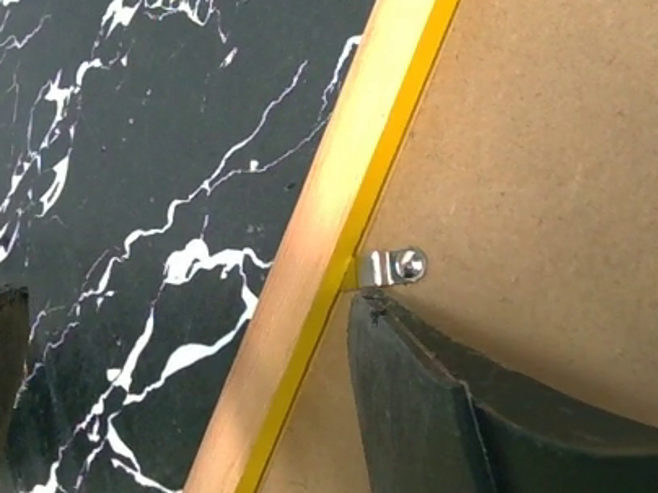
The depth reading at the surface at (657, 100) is 12.7cm.
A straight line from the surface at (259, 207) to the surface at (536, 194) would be 8.1cm long.
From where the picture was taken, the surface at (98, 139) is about 25.1cm away.
